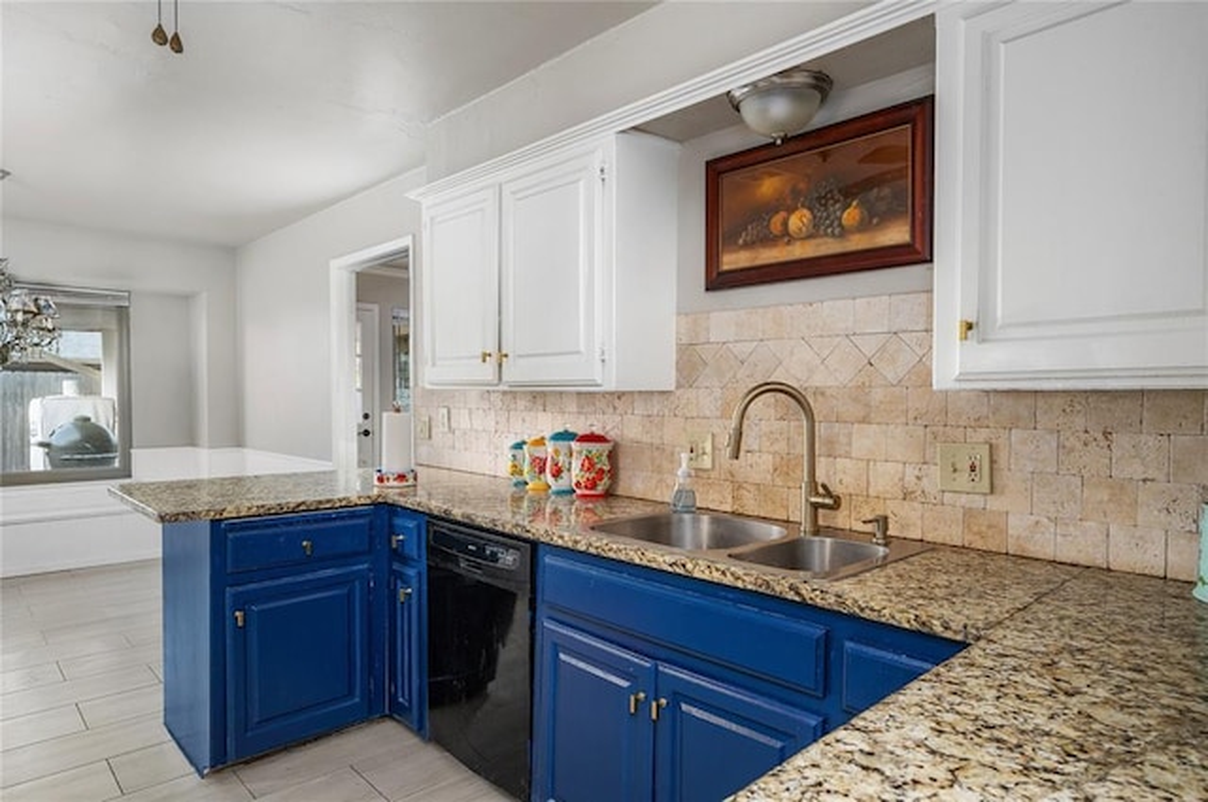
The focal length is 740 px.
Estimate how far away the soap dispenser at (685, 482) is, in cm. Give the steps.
Edge pixels: (683, 452), (683, 512)
Real span ≈ 18.5 cm
Span in pixels = 512 - 452 = 60 px
Depth = focal length · real span / span in pixels = 740 · 18.5 / 60 = 228.2 cm
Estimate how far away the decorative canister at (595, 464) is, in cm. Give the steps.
Edge pixels: (592, 430), (591, 498)
Real span ≈ 23.8 cm
Span in pixels = √((592 - 591)² + (498 - 430)²) = 68 px
Depth = focal length · real span / span in pixels = 740 · 23.8 / 68 = 259.0 cm
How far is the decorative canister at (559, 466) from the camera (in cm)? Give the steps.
Edge pixels: (562, 429), (557, 494)
Real span ≈ 24.0 cm
Span in pixels = √((562 - 557)² + (494 - 429)²) = 65 px
Depth = focal length · real span / span in pixels = 740 · 24.0 / 65 = 273.2 cm
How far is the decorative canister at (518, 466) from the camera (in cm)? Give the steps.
Edge pixels: (517, 440), (516, 486)
Real span ≈ 18.3 cm
Span in pixels = √((517 - 516)² + (486 - 440)²) = 46 px
Depth = focal length · real span / span in pixels = 740 · 18.3 / 46 = 294.4 cm
